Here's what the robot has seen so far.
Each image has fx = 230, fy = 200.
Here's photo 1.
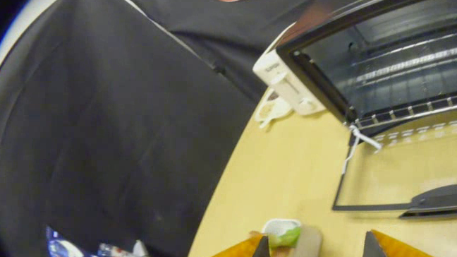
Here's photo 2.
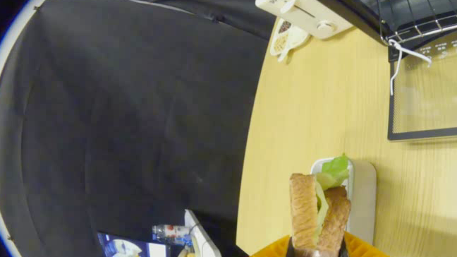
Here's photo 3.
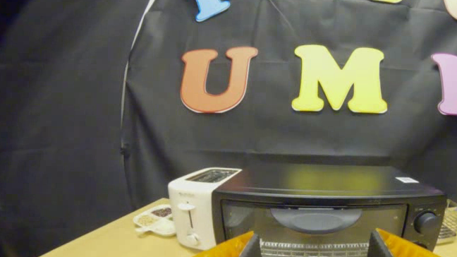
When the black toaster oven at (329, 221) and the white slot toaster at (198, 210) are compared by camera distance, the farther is the white slot toaster.
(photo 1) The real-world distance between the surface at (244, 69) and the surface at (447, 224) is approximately 91.3 centimetres.
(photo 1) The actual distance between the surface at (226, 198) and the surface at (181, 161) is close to 40.9 centimetres.
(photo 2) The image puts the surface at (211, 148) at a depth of 90.2 centimetres.
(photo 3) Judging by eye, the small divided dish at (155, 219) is 56.0 centimetres from the camera.
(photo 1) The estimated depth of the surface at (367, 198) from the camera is 24.5 centimetres.
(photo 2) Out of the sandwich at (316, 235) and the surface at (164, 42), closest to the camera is the sandwich at (316, 235).
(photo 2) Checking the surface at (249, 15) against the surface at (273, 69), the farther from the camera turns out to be the surface at (249, 15).
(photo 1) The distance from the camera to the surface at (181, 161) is 91.8 centimetres.
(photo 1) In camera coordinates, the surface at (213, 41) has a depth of 90.5 centimetres.
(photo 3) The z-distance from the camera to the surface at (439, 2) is 62.2 centimetres.
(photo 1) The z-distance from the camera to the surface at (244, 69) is 94.0 centimetres.
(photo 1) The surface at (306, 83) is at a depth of 27.4 centimetres.
